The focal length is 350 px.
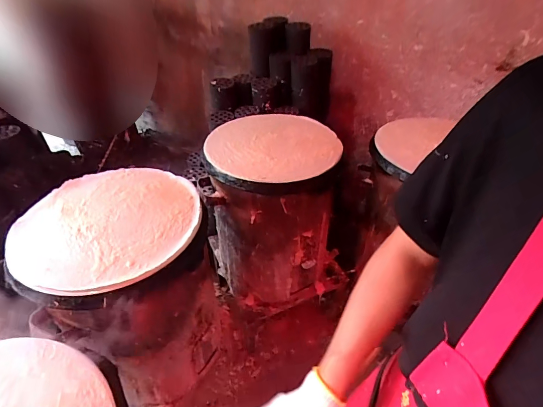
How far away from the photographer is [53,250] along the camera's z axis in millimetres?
678

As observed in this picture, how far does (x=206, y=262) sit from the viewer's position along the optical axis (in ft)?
4.565

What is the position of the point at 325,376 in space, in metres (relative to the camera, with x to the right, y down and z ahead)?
(0.063, 0.204, 0.417)

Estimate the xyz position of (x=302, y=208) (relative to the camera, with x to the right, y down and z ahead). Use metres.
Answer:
(0.083, 0.014, 0.956)

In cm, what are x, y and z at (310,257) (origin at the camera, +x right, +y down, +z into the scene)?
(11.9, 16.5, 107.3)

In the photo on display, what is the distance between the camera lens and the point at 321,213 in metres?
1.033

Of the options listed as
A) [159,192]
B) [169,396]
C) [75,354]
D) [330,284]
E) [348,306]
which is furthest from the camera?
[330,284]

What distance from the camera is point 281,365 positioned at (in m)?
1.315

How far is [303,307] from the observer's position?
1382 mm

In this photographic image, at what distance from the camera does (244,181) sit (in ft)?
2.824

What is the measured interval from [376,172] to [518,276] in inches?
33.86

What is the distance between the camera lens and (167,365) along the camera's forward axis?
2.760ft

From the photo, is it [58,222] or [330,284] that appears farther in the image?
[330,284]

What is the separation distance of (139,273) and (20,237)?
0.914 feet

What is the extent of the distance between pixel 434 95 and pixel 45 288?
154.0 centimetres

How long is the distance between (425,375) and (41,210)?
0.808 metres

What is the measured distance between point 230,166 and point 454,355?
0.735m

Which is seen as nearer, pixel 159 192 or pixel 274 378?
pixel 159 192

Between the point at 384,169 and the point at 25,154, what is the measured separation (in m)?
1.243

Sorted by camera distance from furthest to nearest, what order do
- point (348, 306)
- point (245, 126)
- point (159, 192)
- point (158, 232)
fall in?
point (245, 126) → point (159, 192) → point (158, 232) → point (348, 306)

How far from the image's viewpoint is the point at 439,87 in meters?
1.509

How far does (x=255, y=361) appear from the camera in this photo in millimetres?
1313

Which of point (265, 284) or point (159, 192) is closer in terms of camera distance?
point (159, 192)
